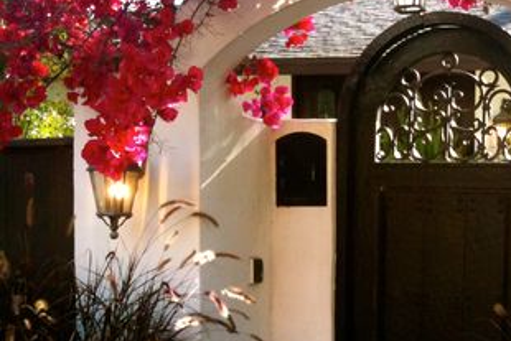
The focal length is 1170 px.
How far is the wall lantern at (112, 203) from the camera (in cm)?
563.5
